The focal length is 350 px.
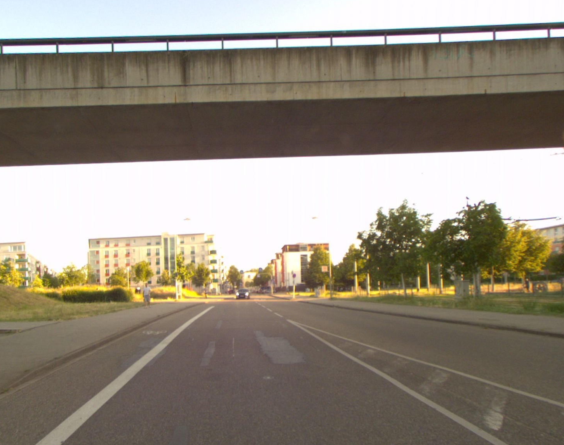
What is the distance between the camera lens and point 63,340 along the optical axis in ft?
30.1

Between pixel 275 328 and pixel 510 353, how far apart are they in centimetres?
711

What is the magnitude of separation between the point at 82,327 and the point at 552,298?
3284 centimetres

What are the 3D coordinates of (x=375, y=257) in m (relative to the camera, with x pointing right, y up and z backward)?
(7.53, -3.03, -30.53)

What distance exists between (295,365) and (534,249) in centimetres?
5321

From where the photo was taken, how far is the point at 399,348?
8.87 m

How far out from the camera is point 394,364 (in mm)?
7126

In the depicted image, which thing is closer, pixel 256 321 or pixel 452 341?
pixel 452 341

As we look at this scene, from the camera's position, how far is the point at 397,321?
16.0m

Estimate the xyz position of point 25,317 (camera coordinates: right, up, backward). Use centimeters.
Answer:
(-1271, -457, -1549)

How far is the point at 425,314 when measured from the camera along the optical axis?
58.2 feet

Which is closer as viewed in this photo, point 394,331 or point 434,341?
point 434,341

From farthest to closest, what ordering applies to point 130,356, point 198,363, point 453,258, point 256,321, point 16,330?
1. point 453,258
2. point 256,321
3. point 16,330
4. point 130,356
5. point 198,363

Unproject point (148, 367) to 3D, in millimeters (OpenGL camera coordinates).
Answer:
(-2766, -2953, -6612)

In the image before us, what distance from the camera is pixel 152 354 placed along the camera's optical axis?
7914 mm

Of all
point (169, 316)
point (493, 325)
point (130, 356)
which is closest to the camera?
point (130, 356)

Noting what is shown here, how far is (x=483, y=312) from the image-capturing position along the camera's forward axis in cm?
1742

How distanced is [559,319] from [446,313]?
443cm

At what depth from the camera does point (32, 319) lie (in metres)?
15.0

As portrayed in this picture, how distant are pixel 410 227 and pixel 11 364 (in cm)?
2574

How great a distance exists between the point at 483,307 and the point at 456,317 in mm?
2866

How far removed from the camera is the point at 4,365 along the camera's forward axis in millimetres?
6122

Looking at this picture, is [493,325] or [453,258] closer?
[493,325]
